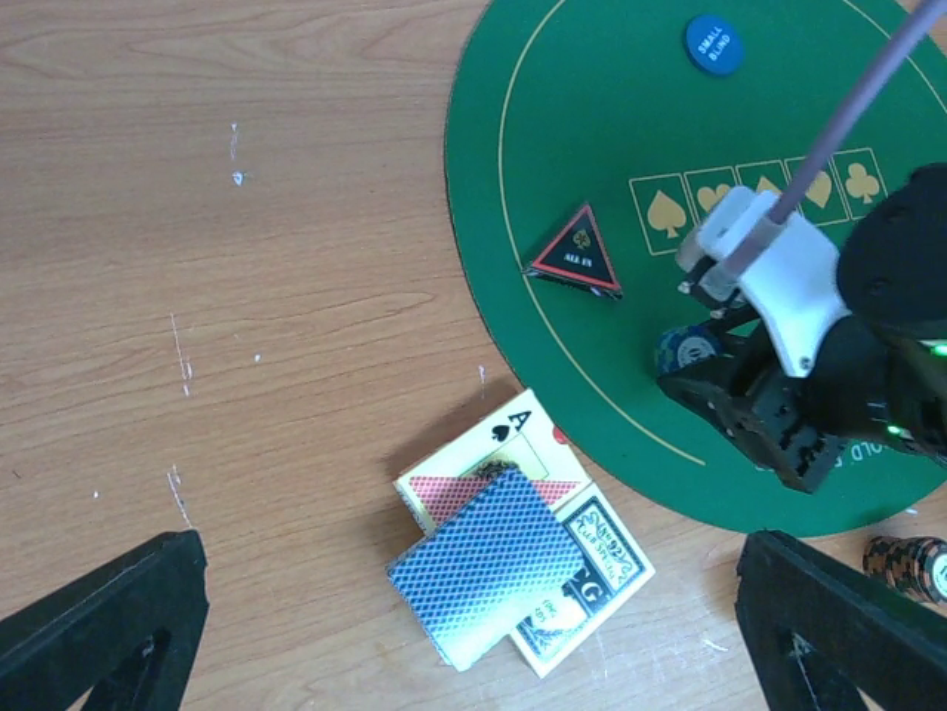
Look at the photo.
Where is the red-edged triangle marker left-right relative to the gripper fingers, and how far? 6.3 cm right
